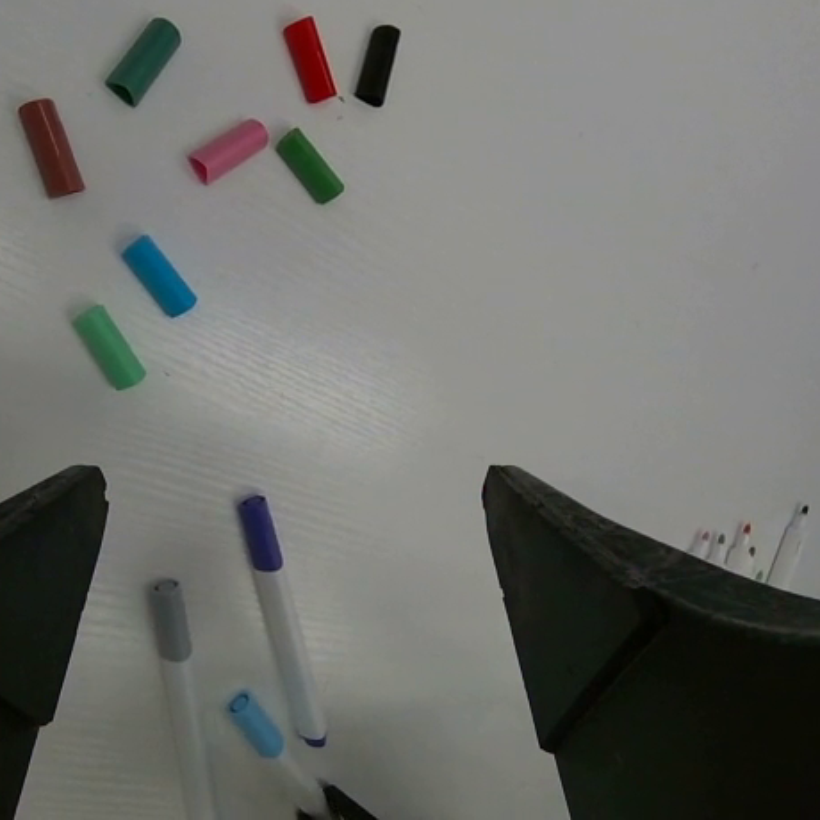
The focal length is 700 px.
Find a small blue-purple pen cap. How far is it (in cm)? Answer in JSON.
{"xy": [254, 512], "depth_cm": 28.6}
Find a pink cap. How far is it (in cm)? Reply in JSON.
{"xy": [237, 143], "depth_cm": 26.1}
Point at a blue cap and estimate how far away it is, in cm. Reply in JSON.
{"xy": [246, 712], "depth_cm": 29.7}
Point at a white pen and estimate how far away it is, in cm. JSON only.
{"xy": [273, 589], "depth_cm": 29.9}
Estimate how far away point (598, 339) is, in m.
0.38
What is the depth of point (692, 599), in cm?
7.5
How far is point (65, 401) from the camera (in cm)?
24.9
